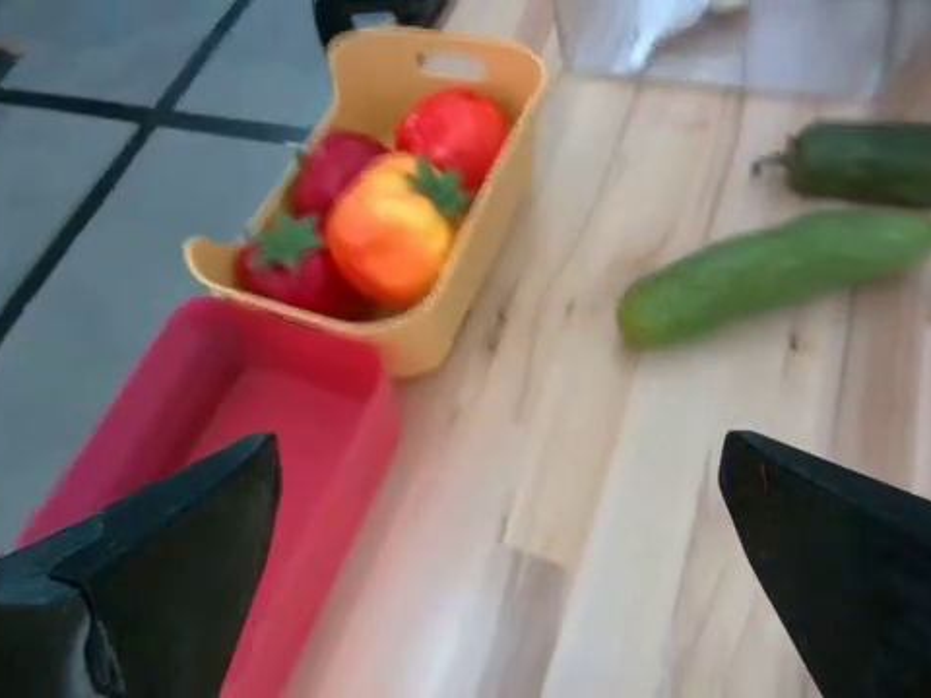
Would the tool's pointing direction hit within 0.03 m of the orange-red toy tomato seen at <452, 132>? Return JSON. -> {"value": false}
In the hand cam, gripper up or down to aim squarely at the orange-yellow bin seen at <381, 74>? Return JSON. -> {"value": "up"}
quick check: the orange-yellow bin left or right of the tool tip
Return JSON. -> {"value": "left"}
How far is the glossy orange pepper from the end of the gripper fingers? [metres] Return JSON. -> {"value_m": 0.211}
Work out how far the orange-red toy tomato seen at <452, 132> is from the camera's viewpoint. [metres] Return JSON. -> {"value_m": 0.360}
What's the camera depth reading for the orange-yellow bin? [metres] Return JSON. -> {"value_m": 0.407}
